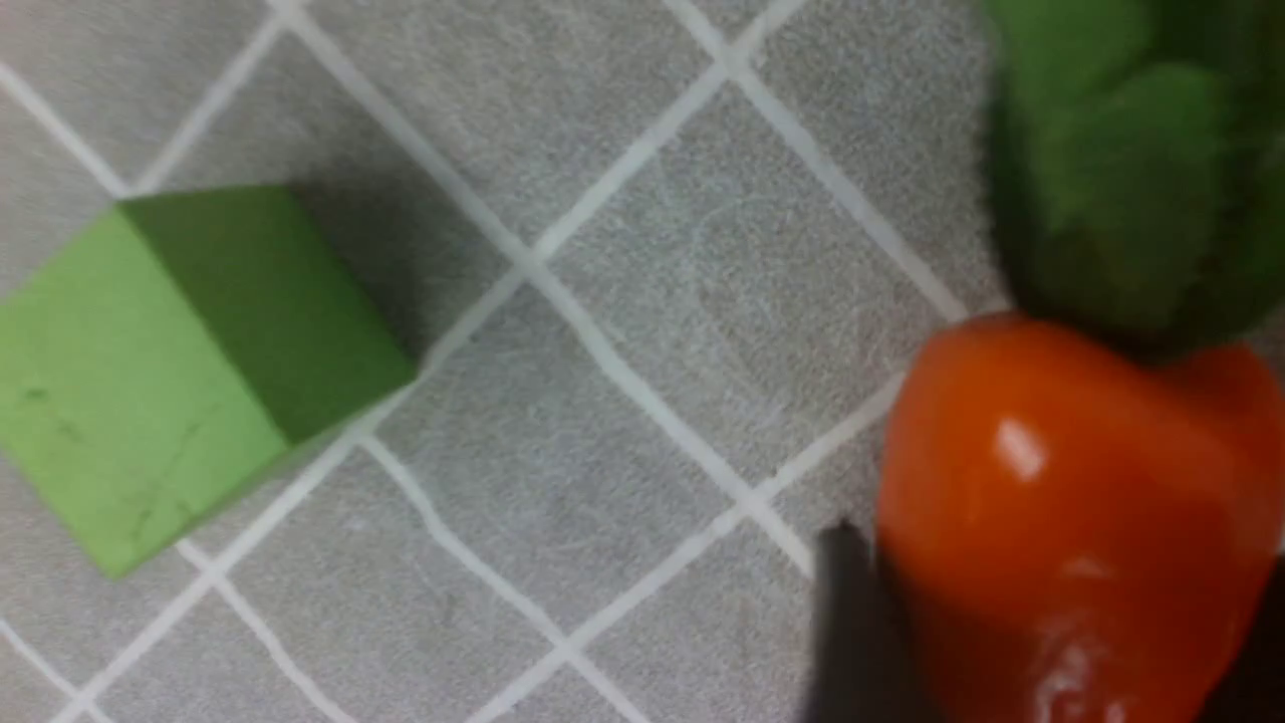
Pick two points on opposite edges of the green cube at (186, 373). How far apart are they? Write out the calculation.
Actual size ≈ 3.4 cm
Edges: (87, 227), (259, 480)
Size in the image = √((259 − 87)² + (480 − 227)²) = 306 px
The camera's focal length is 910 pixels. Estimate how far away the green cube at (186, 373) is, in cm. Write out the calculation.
Distance = focal length × actual size / size in the image = 910 × 3.4 / 306 = 10.1 cm
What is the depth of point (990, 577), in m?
0.094
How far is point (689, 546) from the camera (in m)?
0.143
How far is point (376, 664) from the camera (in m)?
0.158
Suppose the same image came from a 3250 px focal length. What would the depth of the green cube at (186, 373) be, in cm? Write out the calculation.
Distance = focal length × actual size / size in the image = 3250 × 3.4 / 306 = 36.1 cm
